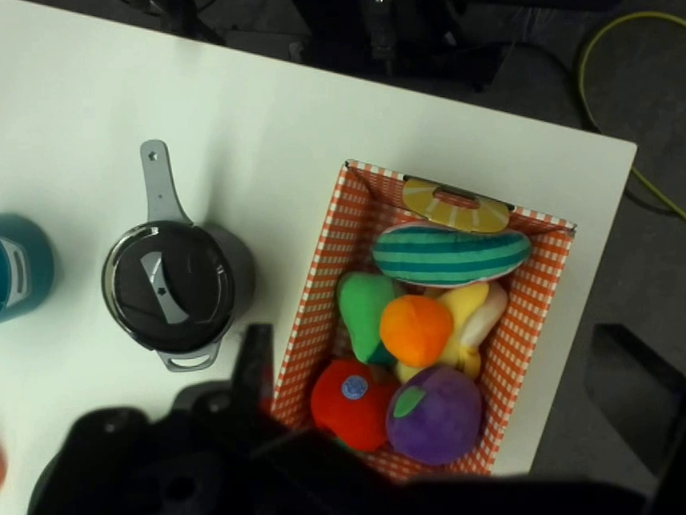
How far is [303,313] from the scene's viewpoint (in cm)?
47.1

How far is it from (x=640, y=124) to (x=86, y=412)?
47.43 inches

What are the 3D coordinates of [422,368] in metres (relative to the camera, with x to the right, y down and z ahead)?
(0.065, 0.092, 0.488)

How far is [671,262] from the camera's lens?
1.28 metres

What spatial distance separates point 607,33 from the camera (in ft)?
4.17

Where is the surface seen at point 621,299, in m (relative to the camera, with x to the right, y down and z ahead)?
(0.603, 0.091, 1.305)

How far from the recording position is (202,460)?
110 millimetres

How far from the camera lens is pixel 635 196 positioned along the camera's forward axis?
128.3 cm

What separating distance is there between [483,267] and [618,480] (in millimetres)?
1165

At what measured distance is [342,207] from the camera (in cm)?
46.7

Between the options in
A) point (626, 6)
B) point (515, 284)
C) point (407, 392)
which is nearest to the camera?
point (407, 392)

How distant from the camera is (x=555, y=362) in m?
0.55

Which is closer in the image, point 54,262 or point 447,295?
point 447,295

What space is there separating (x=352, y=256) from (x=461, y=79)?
88.9 cm

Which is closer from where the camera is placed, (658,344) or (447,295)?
(447,295)

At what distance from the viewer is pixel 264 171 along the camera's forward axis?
56.4 centimetres

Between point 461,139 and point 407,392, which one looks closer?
point 407,392

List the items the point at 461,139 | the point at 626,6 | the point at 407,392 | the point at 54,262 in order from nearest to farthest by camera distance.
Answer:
1. the point at 407,392
2. the point at 461,139
3. the point at 54,262
4. the point at 626,6

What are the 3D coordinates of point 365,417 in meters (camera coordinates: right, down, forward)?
(0.018, 0.135, 0.493)

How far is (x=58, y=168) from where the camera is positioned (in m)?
0.59

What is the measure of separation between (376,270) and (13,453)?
1.484 ft

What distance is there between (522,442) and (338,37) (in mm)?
988

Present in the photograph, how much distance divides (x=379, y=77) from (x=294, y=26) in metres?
0.24
